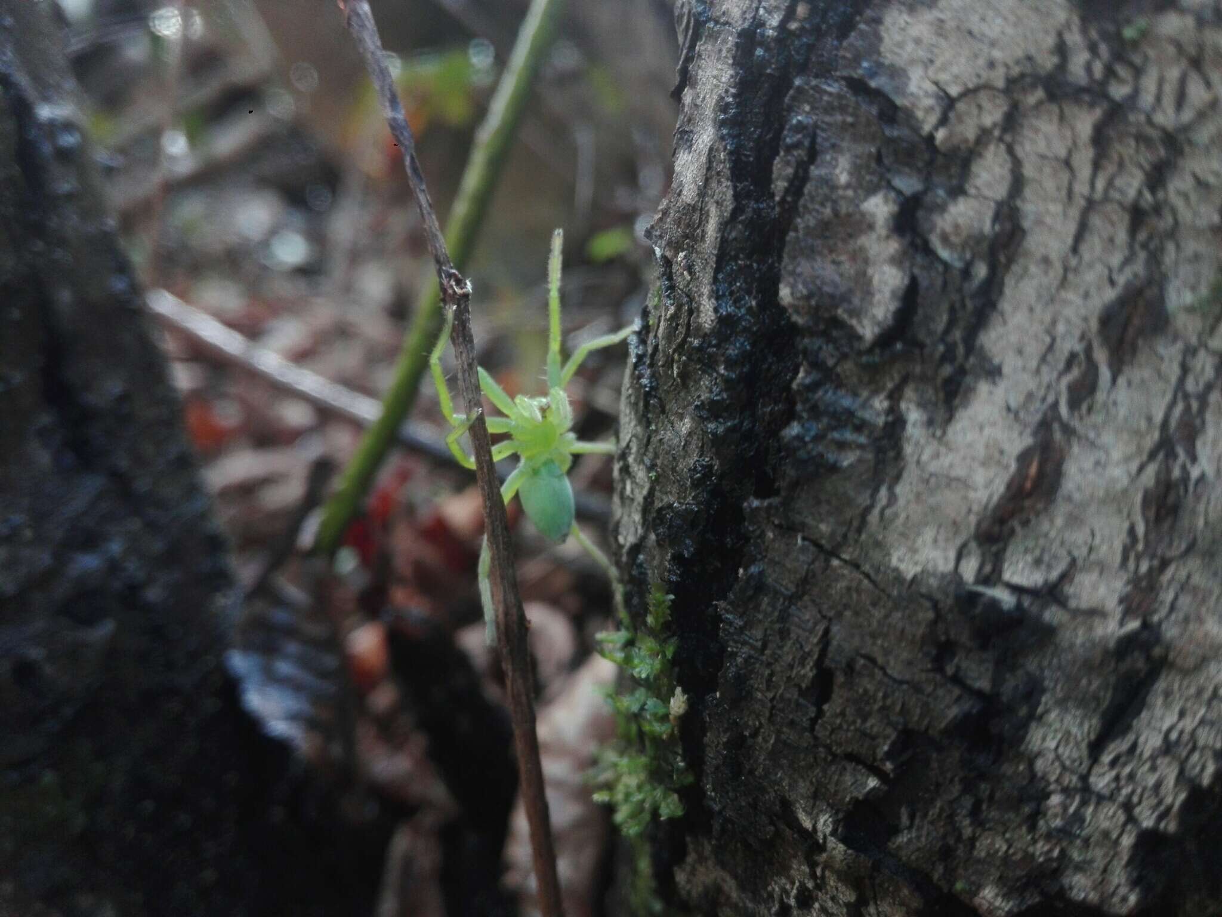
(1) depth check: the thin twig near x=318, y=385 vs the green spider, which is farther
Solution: the thin twig
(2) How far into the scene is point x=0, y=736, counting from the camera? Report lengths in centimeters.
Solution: approximately 9.7 cm
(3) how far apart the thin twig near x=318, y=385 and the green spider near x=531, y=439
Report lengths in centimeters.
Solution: approximately 7.0 cm
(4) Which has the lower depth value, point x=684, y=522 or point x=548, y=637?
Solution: point x=684, y=522
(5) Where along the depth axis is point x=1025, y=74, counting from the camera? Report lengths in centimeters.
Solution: approximately 7.1 cm
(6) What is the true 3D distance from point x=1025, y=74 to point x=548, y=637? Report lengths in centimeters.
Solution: approximately 9.9 cm
